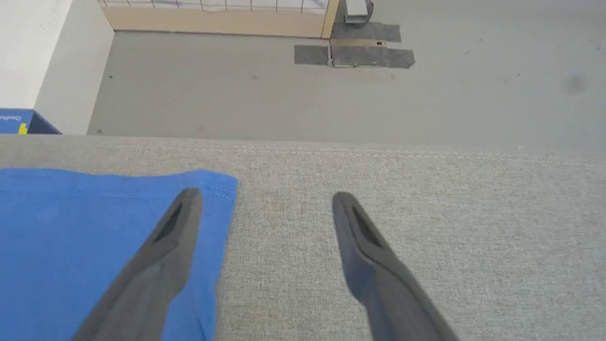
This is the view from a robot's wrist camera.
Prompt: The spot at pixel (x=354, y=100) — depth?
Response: ~0.69 m

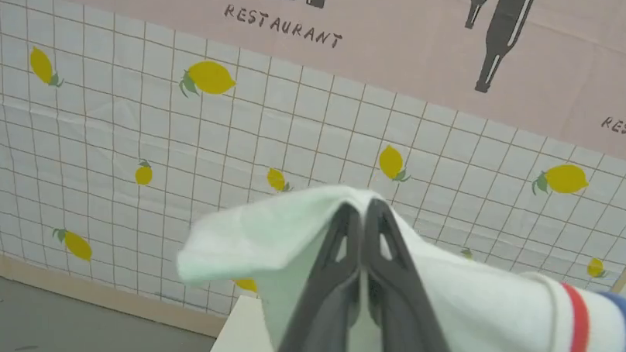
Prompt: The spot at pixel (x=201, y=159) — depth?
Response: ~0.67 m

